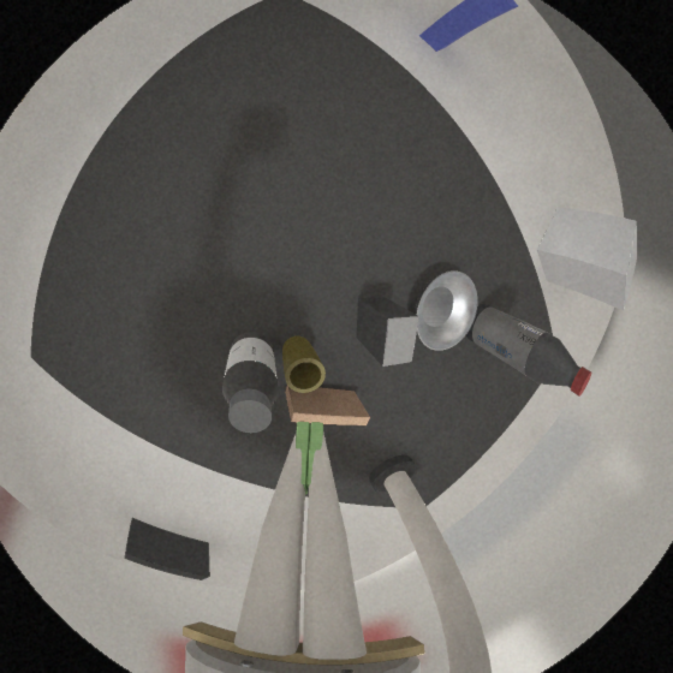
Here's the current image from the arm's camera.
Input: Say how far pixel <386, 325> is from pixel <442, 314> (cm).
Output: 13.2
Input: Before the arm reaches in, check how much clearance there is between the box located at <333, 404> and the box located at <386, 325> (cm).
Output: 6.9
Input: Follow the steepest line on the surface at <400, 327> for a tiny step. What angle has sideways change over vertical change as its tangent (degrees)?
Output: 90
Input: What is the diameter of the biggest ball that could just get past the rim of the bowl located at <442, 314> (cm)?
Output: 9.5
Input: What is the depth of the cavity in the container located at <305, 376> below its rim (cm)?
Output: 4.7
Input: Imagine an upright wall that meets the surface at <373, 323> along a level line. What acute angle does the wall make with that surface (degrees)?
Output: 0
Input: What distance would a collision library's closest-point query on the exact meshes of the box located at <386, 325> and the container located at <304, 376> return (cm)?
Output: 4.9
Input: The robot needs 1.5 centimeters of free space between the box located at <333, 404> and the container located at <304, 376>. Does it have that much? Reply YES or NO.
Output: YES.
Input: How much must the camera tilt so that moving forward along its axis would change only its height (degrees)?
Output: 28
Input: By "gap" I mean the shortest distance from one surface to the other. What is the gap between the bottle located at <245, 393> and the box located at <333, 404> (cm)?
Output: 3.3
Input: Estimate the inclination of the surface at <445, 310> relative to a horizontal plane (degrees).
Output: 1
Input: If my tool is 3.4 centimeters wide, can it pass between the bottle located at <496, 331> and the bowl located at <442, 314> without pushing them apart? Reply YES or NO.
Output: NO.
